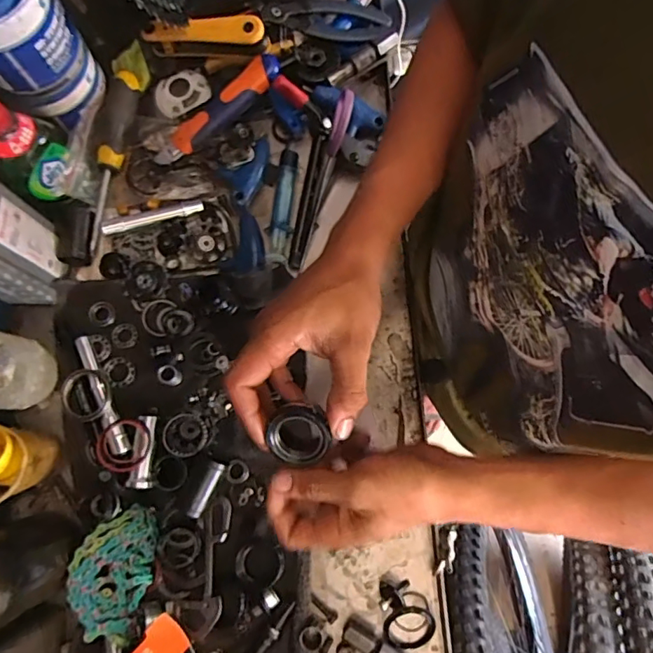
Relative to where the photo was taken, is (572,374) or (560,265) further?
(572,374)

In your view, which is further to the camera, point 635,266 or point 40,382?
point 40,382

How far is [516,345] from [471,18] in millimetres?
216

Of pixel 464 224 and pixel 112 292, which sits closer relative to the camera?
pixel 464 224

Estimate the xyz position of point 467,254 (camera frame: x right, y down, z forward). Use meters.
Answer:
(0.106, -0.053, 0.372)

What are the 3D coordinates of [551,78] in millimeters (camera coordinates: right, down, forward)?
(101, -110, 222)

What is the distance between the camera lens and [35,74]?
1.624ft

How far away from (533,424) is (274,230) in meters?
0.337

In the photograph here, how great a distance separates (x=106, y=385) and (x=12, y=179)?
221 millimetres

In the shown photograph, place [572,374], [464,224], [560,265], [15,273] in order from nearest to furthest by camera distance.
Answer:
[560,265] → [572,374] → [464,224] → [15,273]

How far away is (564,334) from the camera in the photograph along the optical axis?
294 millimetres

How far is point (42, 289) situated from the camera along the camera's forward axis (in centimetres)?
53.0

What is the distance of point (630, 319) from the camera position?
238 mm

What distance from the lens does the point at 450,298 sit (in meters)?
0.424

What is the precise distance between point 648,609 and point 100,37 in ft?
3.394

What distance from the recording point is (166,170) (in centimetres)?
57.0

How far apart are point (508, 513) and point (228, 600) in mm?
293

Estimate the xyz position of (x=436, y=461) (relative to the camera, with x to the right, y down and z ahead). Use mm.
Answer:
(83, 99, 368)

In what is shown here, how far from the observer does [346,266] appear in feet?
1.136

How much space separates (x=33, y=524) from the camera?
0.508 m

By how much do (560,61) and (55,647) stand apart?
59.1 cm

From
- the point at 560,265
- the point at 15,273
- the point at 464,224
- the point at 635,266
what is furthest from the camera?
the point at 15,273

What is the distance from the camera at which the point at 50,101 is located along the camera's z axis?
0.531 meters
